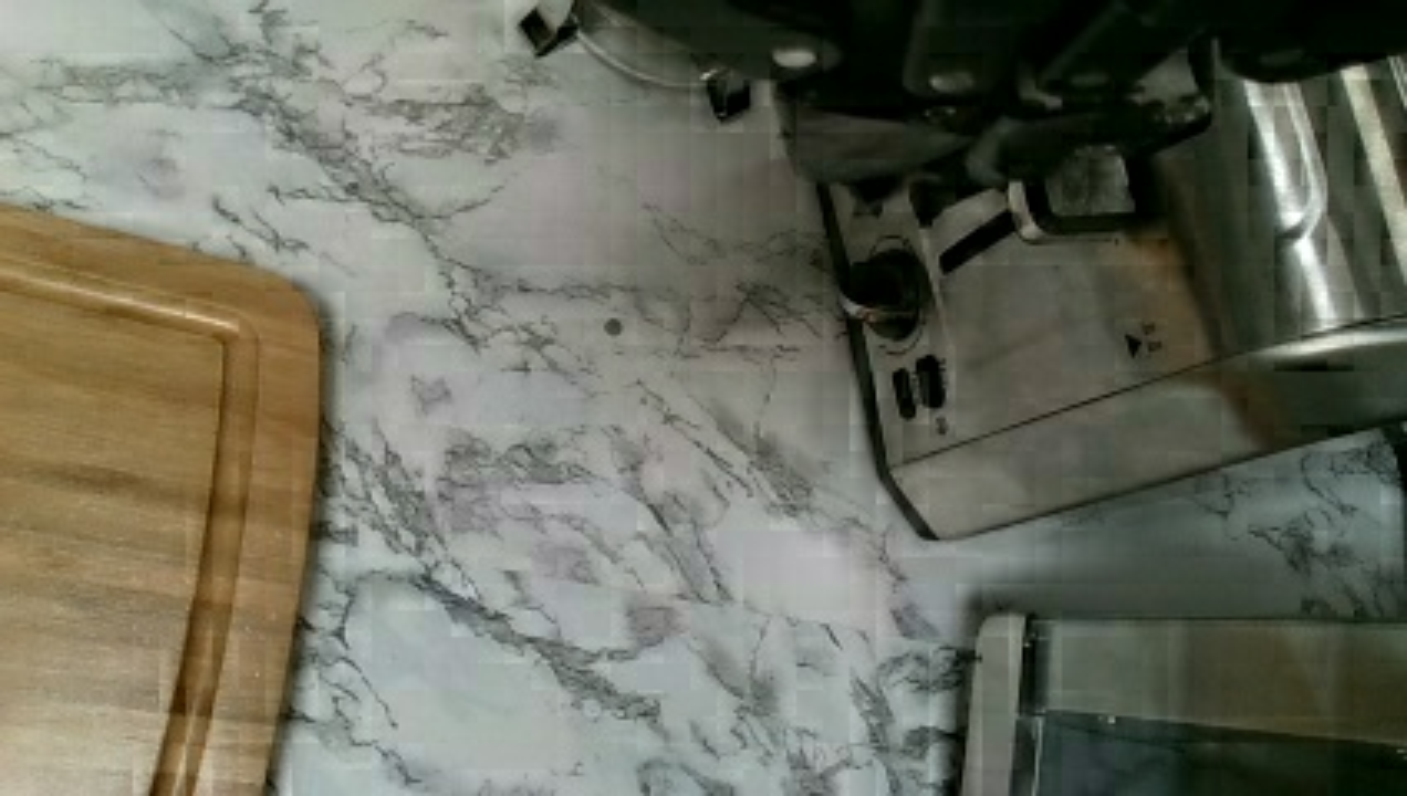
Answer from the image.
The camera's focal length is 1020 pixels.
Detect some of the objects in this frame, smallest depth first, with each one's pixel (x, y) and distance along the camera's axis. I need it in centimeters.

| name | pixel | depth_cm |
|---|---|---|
| silver metal appliance | [1100, 336] | 24.8 |
| wooden cutting board | [157, 402] | 28.0 |
| silver metal appliance | [1056, 708] | 29.7 |

